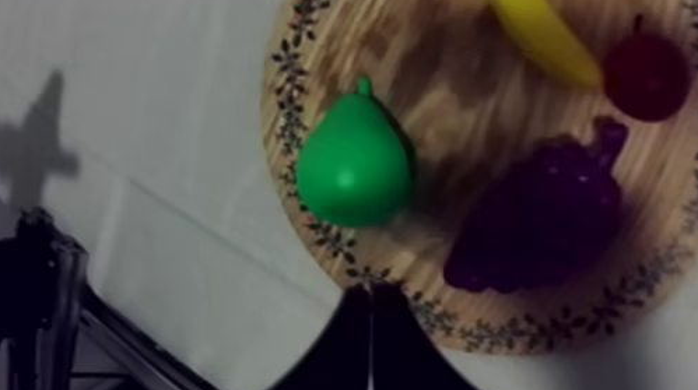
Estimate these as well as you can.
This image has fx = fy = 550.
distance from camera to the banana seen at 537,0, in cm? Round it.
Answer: 27 cm
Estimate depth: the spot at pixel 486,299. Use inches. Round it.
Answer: 12 in
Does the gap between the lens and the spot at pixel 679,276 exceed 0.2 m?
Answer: yep
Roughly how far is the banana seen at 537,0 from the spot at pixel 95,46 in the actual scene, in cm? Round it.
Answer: 38 cm
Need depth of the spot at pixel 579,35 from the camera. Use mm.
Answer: 287 mm
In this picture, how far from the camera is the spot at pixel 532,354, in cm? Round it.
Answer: 30 cm
